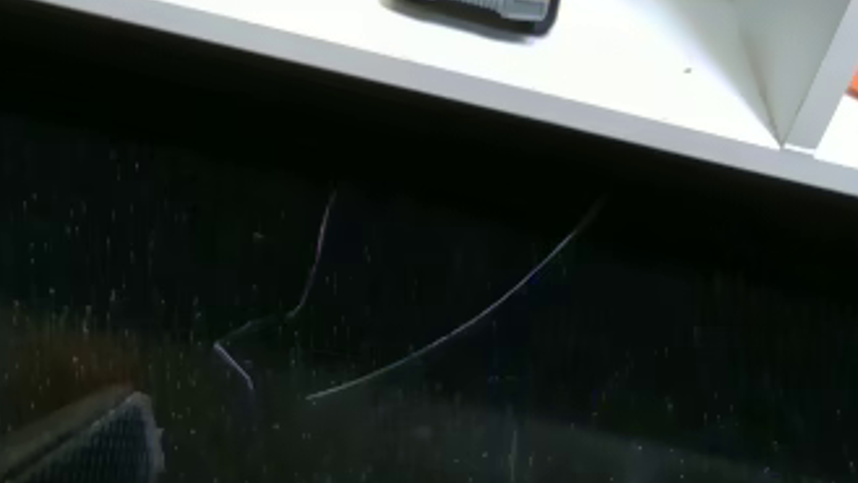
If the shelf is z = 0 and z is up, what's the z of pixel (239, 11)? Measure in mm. About 0 mm
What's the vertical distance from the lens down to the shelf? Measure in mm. About 139 mm
